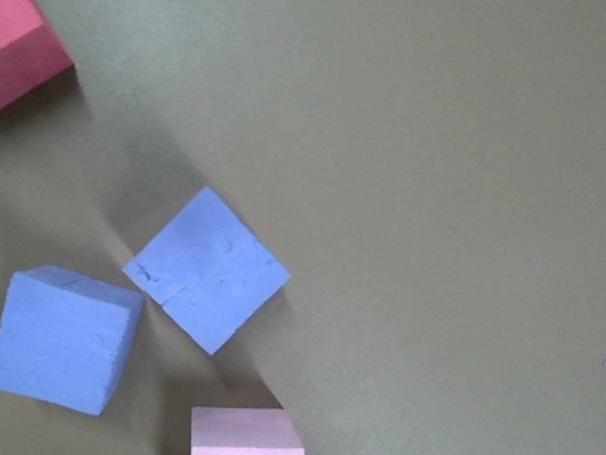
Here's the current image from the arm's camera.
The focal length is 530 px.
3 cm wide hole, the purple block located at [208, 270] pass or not no
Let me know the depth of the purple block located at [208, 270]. 26.6 cm
